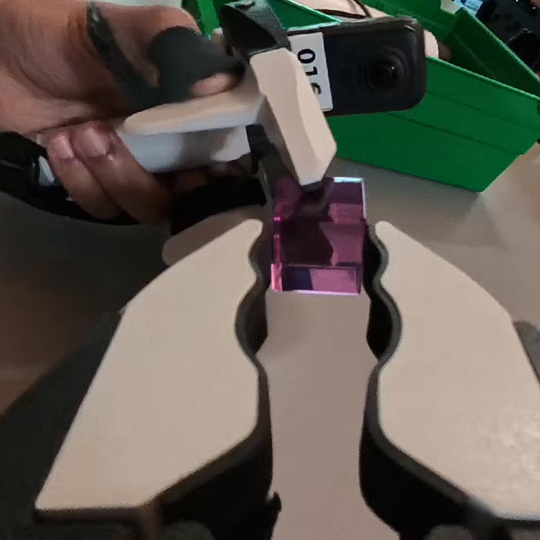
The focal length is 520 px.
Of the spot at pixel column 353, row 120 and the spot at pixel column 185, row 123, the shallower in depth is the spot at pixel column 185, row 123.
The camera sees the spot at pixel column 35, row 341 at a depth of 215 mm.
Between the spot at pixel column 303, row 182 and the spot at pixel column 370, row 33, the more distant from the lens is the spot at pixel column 370, row 33.
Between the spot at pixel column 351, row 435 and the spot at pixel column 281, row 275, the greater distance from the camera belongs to the spot at pixel column 351, row 435.
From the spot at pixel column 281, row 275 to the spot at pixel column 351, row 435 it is 125 mm.
